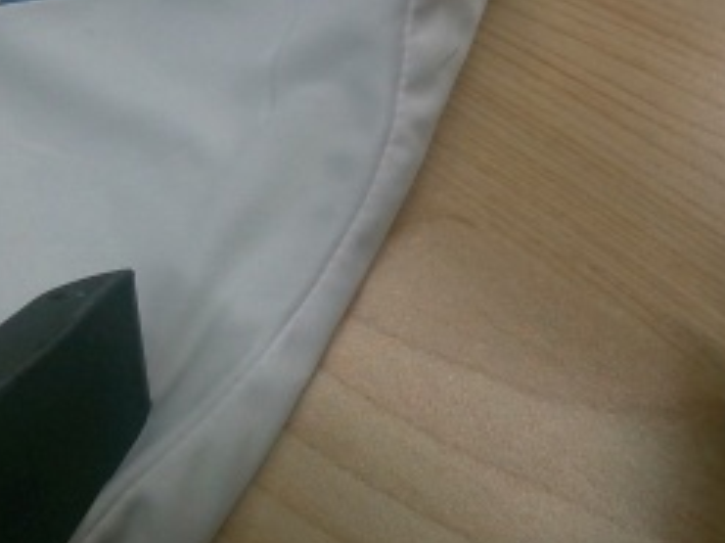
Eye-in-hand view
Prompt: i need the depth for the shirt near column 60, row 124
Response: About 12.1 centimetres.

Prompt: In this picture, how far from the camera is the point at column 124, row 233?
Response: About 11.1 centimetres.

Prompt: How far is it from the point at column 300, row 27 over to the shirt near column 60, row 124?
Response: About 4.9 centimetres.

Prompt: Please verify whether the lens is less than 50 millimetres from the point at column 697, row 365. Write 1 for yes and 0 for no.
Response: 0

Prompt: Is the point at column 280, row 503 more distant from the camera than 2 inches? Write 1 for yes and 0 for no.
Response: 1

